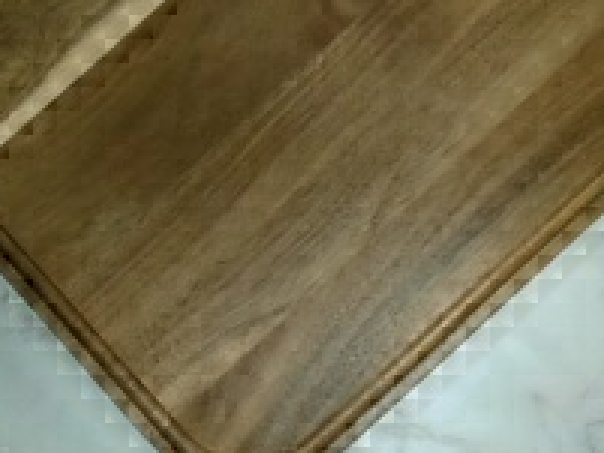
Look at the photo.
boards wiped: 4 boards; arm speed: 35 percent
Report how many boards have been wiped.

4 boards

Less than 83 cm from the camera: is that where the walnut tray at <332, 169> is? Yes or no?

yes

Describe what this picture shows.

A brown wooden board with a groove along its edges lies on a pale, marble-like surface.

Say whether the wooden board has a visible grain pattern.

Yes, the wood grain is clearly visible on the board.

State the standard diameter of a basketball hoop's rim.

18 inches (about 46 cm)

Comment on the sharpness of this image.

Blurry, with blocky artifacts

